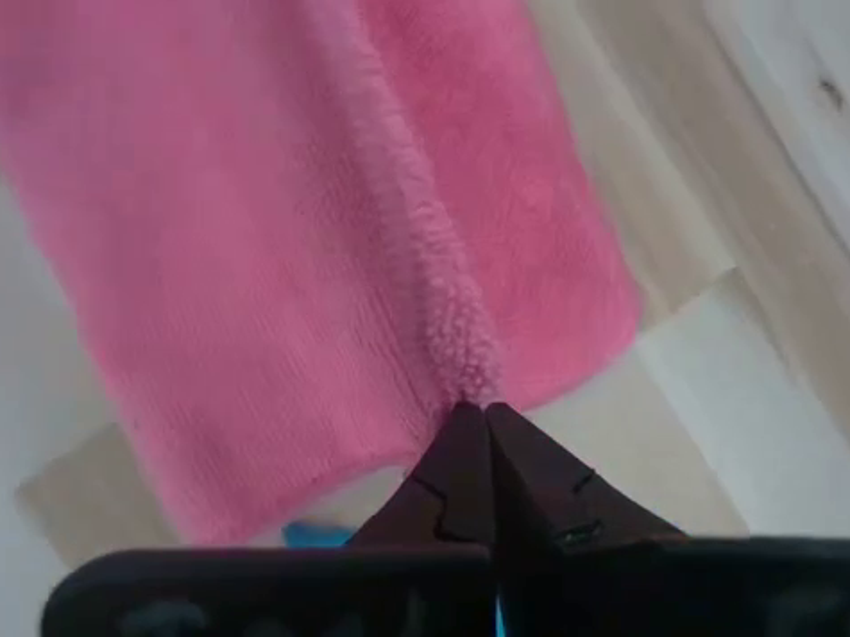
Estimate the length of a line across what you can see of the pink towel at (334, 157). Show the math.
Real span ≈ 15.4 cm
Edges: (61, 282), (543, 62)
Span in the image = sqrt((543 - 61)^2 + (282 - 62)^2) = 530 px
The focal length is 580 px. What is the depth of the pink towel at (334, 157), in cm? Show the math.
Distance = focal length * real span / span in the image = 580 * 15.4 / 530 = 16.9 cm
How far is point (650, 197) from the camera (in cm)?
18.1
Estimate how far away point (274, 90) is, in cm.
15.8
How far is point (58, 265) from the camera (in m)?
0.16
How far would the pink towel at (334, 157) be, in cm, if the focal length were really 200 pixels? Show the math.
Distance = focal length * real span / span in the image = 200 * 15.4 / 530 = 5.8 cm
